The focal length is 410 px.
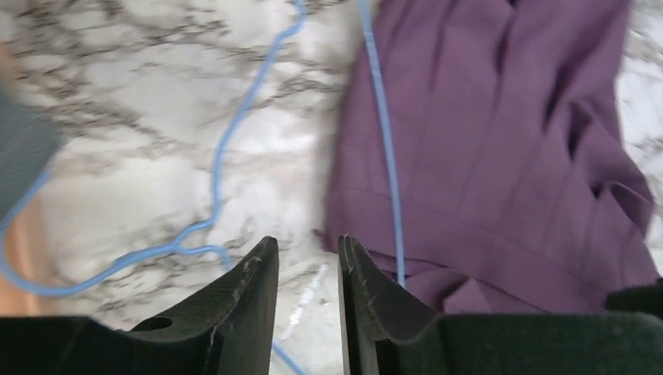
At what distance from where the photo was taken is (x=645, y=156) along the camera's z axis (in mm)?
457

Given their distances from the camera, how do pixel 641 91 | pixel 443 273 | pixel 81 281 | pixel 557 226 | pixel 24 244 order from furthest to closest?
1. pixel 641 91
2. pixel 557 226
3. pixel 443 273
4. pixel 81 281
5. pixel 24 244

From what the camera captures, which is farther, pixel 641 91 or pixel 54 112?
pixel 641 91

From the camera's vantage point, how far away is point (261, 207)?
11.34 inches

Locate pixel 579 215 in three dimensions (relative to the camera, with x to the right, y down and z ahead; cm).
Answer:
(21.4, 2.4, 35.2)

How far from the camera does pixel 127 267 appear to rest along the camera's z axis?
0.252 m

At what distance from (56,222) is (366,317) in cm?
23.6

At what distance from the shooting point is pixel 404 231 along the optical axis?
300 mm

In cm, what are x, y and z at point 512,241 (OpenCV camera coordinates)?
(14.6, 4.4, 33.0)

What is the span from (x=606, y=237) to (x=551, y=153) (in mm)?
100

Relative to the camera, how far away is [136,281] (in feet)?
0.830

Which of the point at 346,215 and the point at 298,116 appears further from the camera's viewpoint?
the point at 298,116

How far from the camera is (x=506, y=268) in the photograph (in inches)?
12.83

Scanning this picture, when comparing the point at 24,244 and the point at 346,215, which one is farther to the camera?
the point at 346,215

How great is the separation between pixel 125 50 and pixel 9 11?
0.064m

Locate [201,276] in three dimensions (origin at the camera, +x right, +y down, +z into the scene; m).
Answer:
(-0.085, 0.059, 0.268)

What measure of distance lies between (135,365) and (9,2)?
0.965 ft

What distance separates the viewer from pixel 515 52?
33.6 centimetres

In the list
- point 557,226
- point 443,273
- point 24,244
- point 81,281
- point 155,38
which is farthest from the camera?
point 557,226

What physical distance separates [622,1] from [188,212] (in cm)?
42.2

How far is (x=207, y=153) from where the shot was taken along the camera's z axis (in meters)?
0.278

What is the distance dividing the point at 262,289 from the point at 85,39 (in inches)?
9.36

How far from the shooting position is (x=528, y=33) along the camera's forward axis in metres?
0.342
